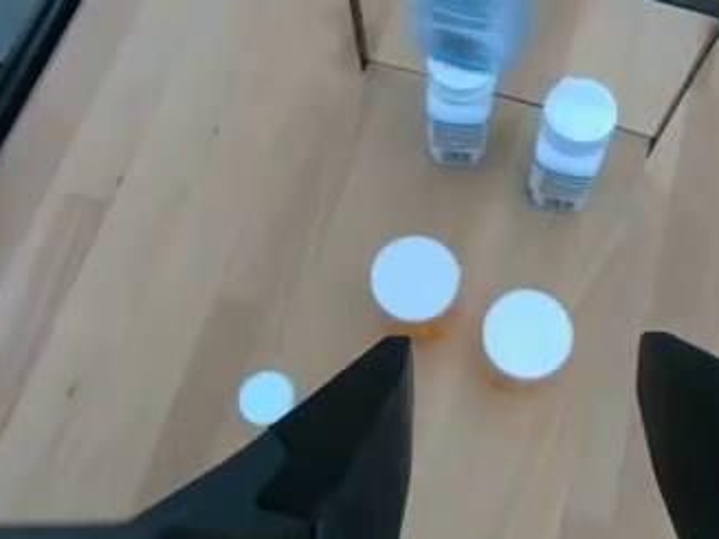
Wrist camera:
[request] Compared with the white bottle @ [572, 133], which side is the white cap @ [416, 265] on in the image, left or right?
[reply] Left.
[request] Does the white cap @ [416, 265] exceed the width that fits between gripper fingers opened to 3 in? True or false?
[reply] False.
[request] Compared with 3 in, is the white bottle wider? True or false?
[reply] False.
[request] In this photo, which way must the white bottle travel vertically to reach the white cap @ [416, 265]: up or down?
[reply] Down.
